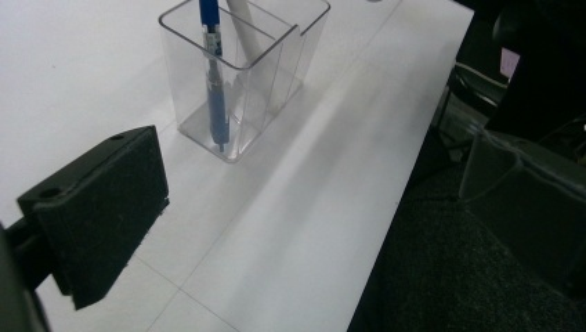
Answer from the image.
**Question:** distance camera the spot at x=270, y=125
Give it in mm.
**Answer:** About 275 mm

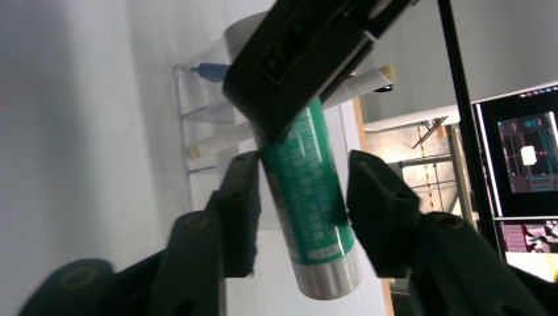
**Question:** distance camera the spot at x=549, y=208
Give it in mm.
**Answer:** About 1493 mm

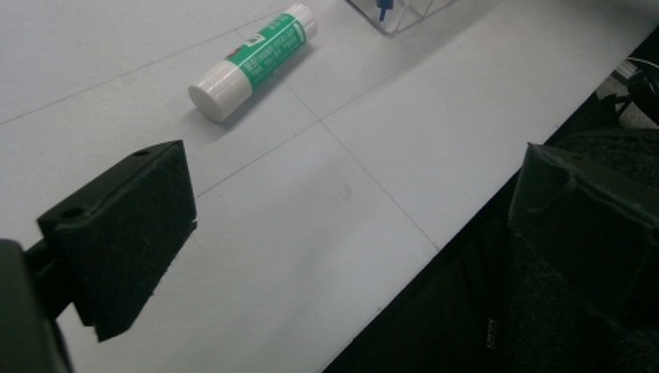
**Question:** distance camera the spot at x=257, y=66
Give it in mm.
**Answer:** About 197 mm

